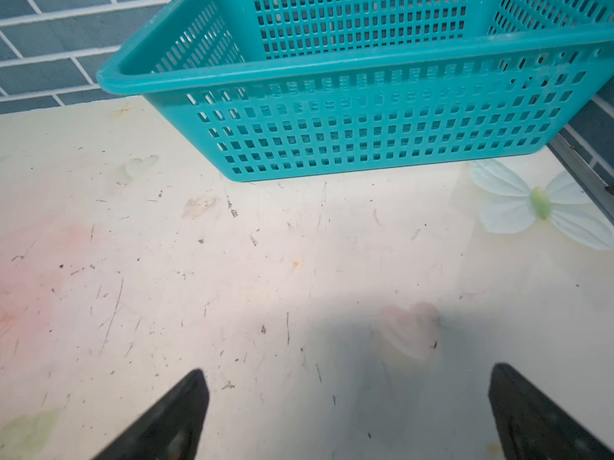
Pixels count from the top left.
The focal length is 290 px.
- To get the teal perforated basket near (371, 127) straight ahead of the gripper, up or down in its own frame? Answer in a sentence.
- To aim directly at the teal perforated basket near (371, 127), the end effector must shift, in its own frame, up.
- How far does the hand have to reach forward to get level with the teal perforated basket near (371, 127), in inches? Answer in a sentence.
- The approach-axis offset between the TCP and the teal perforated basket near (371, 127) is 5.8 inches.
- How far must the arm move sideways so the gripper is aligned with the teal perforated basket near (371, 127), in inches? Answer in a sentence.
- Seen from the wrist camera, the teal perforated basket near (371, 127) is offset from the fingertips by 0.8 inches to the right.
